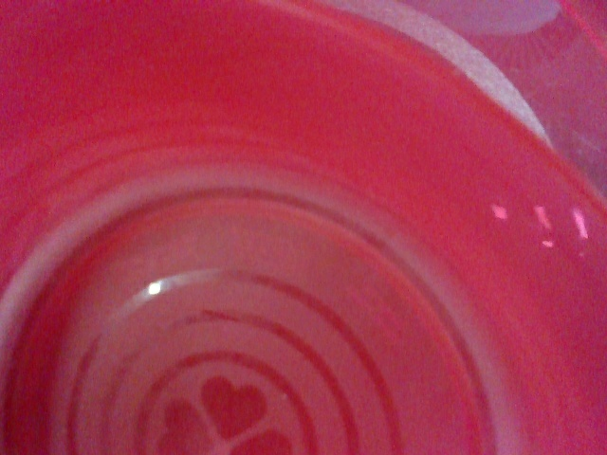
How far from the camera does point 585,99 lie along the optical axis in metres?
0.11

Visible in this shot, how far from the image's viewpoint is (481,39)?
0.11 metres

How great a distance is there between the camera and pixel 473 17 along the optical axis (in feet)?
0.36

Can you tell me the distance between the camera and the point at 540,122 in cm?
10.8

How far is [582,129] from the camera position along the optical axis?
4.26 inches

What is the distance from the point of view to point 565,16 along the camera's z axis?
0.356 ft

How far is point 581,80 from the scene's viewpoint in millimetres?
108
